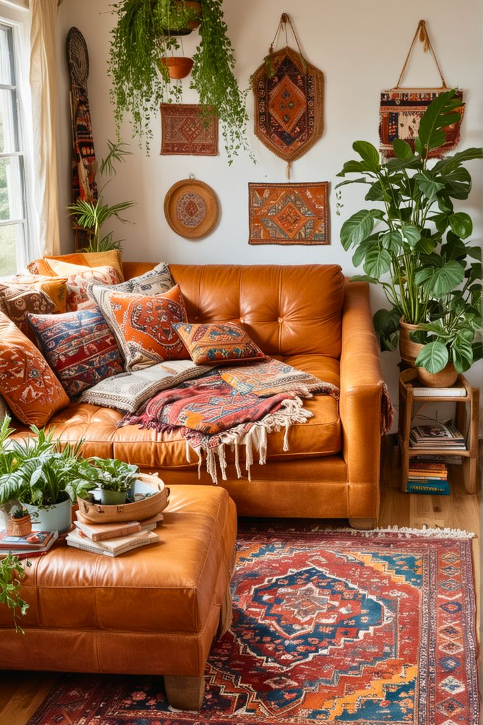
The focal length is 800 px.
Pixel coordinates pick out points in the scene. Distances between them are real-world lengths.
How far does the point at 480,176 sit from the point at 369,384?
1.23 m

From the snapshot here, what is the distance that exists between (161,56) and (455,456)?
247 centimetres

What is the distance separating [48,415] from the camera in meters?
3.13

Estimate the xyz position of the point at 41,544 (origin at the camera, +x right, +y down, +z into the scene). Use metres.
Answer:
(-0.55, 0.50, 2.20)

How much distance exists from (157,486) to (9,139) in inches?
88.6

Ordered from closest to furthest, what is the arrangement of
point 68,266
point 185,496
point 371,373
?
point 185,496, point 371,373, point 68,266

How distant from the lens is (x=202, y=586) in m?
2.12

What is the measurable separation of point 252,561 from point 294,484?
34 centimetres

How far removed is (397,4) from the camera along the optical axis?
12.7 ft

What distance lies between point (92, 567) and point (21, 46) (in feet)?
8.83

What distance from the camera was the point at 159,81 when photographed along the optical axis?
416 cm

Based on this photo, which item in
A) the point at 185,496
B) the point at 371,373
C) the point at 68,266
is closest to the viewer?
the point at 185,496

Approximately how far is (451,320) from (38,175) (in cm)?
207

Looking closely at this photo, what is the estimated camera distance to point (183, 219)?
432 centimetres

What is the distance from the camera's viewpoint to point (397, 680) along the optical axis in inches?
88.5

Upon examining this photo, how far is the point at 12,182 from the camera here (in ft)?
12.8

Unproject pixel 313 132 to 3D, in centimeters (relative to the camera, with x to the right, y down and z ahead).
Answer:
(37, -117, 408)

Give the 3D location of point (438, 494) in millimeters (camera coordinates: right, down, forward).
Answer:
(864, 578, 3518)

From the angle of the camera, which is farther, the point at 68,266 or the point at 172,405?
the point at 68,266

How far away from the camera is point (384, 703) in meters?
2.15

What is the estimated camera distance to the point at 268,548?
3053 millimetres

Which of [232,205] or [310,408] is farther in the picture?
[232,205]

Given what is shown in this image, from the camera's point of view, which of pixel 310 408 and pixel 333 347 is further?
pixel 333 347
